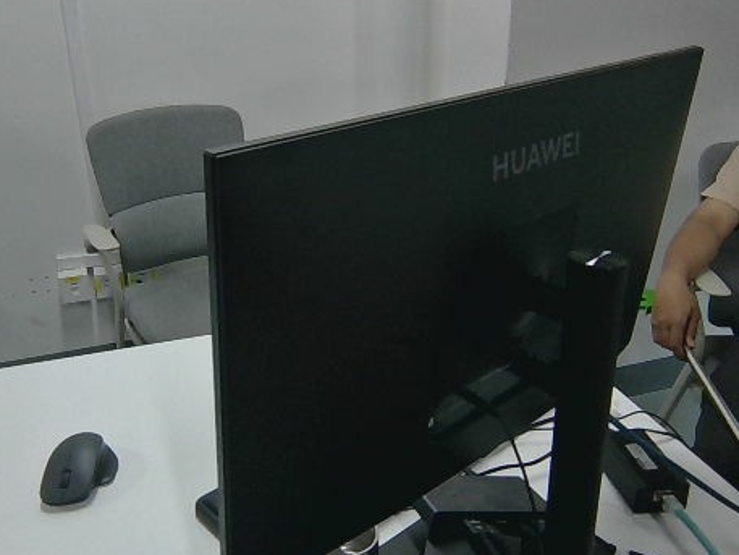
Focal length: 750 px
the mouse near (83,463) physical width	3.3 in
